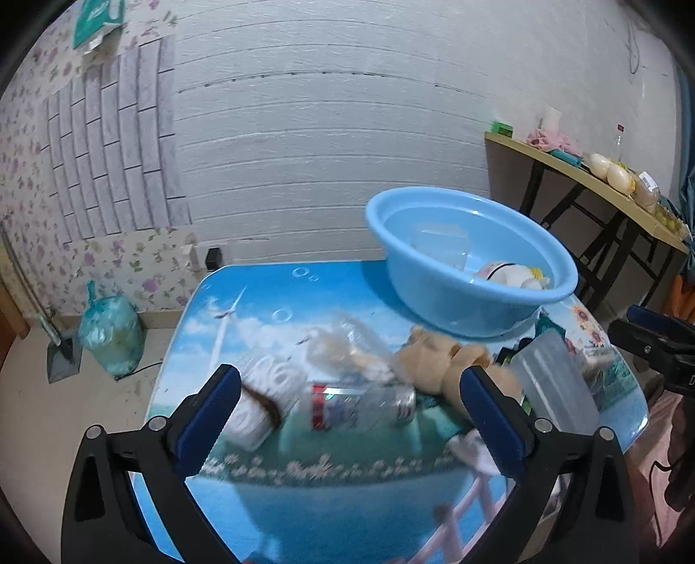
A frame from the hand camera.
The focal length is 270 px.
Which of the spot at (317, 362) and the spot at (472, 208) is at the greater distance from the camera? the spot at (472, 208)
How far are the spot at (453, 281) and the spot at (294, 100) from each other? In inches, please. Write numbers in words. twenty-four inches
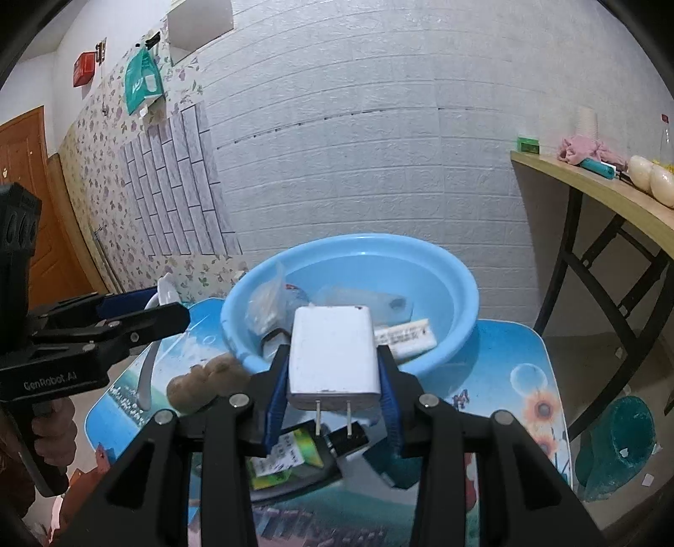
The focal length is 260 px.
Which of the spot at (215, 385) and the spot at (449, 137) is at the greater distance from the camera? the spot at (449, 137)
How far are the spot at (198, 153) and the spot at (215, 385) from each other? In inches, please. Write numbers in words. thirty-two inches
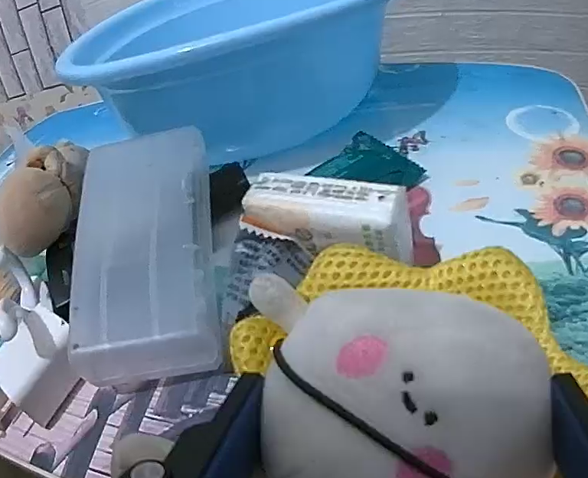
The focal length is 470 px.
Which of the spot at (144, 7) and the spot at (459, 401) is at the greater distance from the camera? the spot at (144, 7)
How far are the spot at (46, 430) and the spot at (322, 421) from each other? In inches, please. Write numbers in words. six inches
